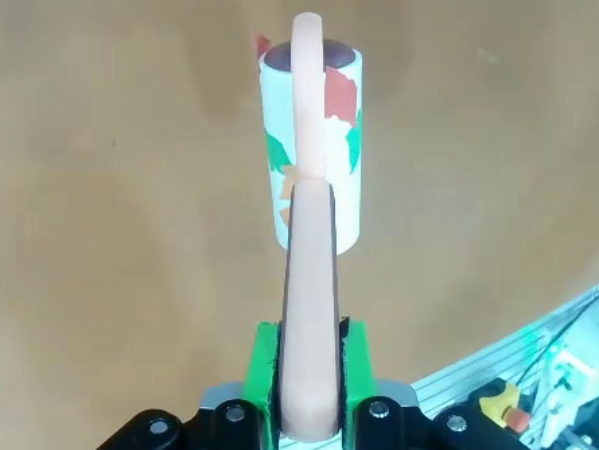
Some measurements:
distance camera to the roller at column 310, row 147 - 6.8 in
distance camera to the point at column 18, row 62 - 11.6 in
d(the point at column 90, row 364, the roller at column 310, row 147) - 12.5 in
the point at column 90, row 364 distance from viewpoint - 15.1 in
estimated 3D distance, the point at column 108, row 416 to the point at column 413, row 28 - 18.2 in
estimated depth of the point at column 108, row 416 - 15.9 in
